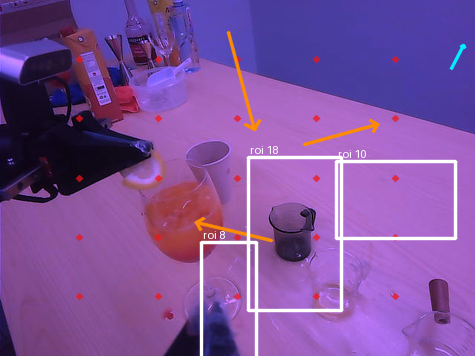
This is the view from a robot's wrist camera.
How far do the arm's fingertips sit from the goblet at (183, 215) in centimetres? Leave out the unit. 22.3
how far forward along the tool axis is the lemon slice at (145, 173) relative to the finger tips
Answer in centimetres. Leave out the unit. 21.5
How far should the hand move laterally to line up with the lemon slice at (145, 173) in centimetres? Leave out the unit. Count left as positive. 8.9
